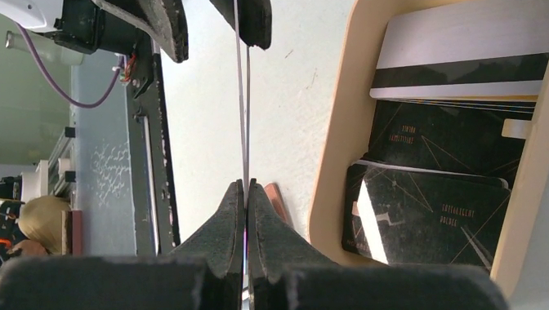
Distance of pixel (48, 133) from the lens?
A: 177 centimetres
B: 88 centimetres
A
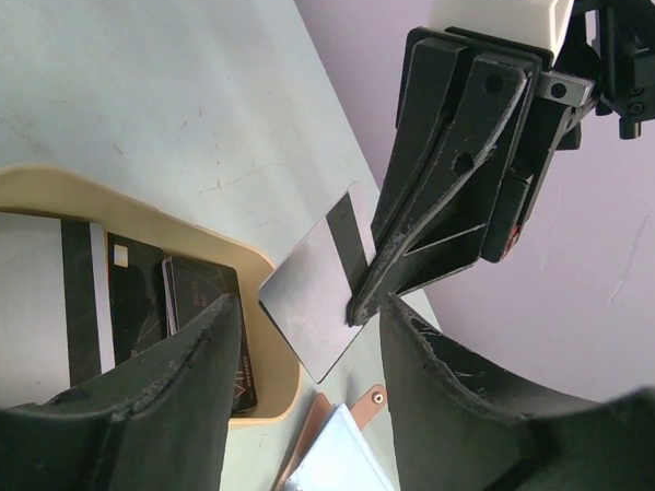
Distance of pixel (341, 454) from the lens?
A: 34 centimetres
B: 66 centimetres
A
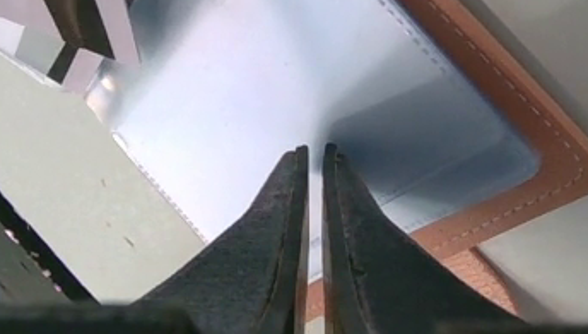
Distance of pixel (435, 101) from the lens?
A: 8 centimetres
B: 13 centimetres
B
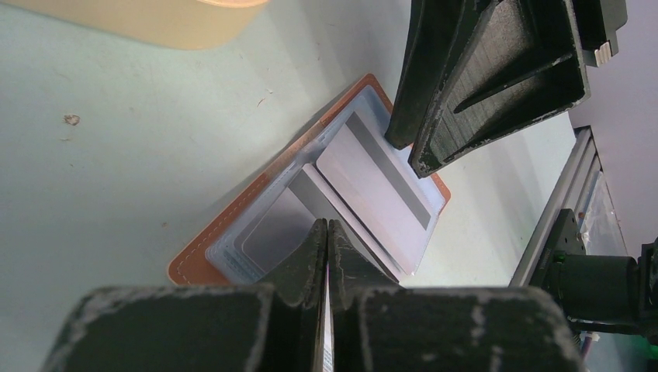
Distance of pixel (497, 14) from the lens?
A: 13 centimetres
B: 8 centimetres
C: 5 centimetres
A
